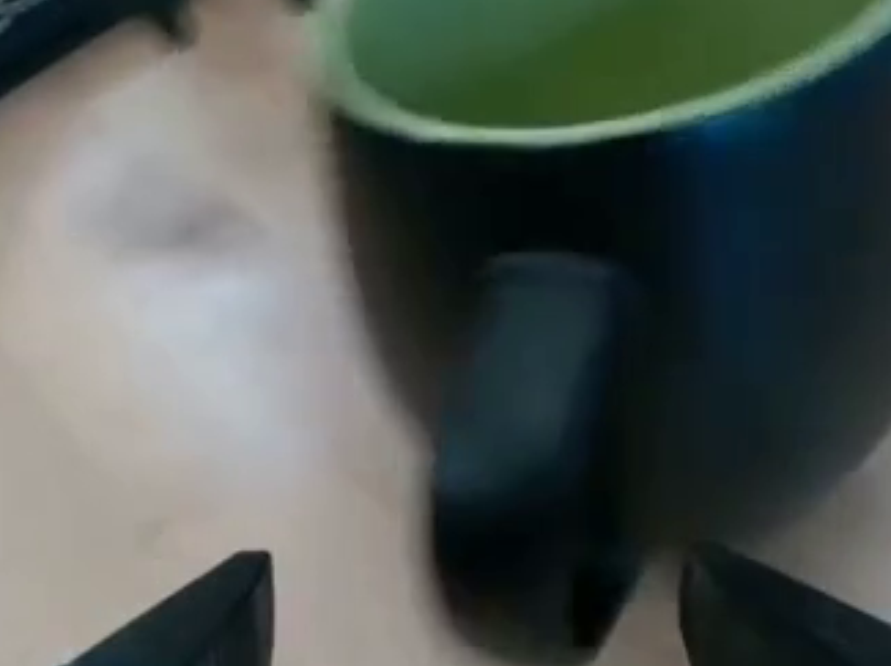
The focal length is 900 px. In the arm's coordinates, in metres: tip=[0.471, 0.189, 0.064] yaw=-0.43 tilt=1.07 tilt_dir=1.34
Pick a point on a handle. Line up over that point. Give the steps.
Handle: at (516, 426)
Spot straight below the gripper: (487, 591)
Offset right in the picture: about 0.009 m
Offset up in the picture: about 0.010 m
Picture right, in the arm's axes = (cos(yaw), sin(yaw)) = (cos(-0.43), sin(-0.43)) = (0.909, -0.417)
Picture up, in the arm's axes = (-sin(yaw), cos(yaw)) = (0.417, 0.909)
Move = offset right * picture right + offset up * picture up = 0.009 * (0.909, -0.417) + 0.010 * (0.417, 0.909) = (0.012, 0.005) m
New position = tip + move = (0.471, 0.189) + (0.012, 0.005) = (0.483, 0.194) m
Length of the move = sqrt(0.012^2 + 0.005^2) = 0.013 m
Lined up before moving (within 0.02 m)? 0.013 < 0.02, so yes
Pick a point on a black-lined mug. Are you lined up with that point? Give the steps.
Black-lined mug: at (736, 201)
Spot straight below the gripper: (487, 591)
Offset right in the picture: about 0.038 m
Offset up in the picture: about 0.037 m
Picture right, in the arm's axes = (cos(yaw), sin(yaw)) = (cos(-0.43), sin(-0.43)) = (0.909, -0.417)
Picture up, in the arm's axes = (-sin(yaw), cos(yaw)) = (0.417, 0.909)
Move = offset right * picture right + offset up * picture up = 0.038 * (0.909, -0.417) + 0.037 * (0.417, 0.909) = (0.050, 0.018) m
New position = tip + move = (0.471, 0.189) + (0.050, 0.018) = (0.521, 0.207) m
Length of the move = sqrt(0.050^2 + 0.018^2) = 0.053 m
Lined up (within 0.02 m)? 0.053 >= 0.02, so no
